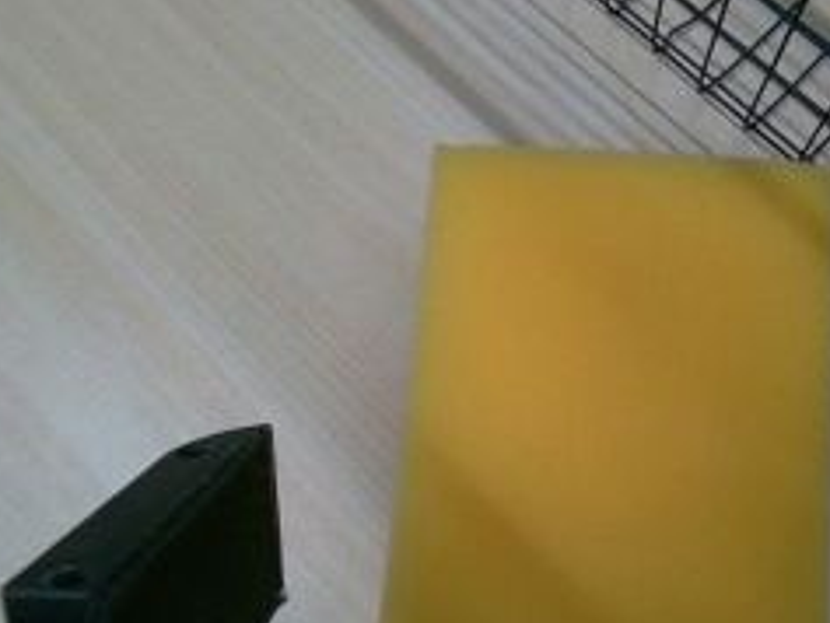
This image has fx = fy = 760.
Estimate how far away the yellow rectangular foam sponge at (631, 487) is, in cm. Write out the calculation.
Actual size ≈ 6.5 cm
Edge pixels: (404, 475), (827, 499)
Apparent size = √((827 − 404)² + (499 − 475)²) = 424 px
Depth = focal length × actual size / apparent size = 760 × 6.5 / 424 = 11.7 cm
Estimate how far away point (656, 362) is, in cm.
12.0
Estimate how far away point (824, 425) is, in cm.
11.7
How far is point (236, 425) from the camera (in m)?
0.16
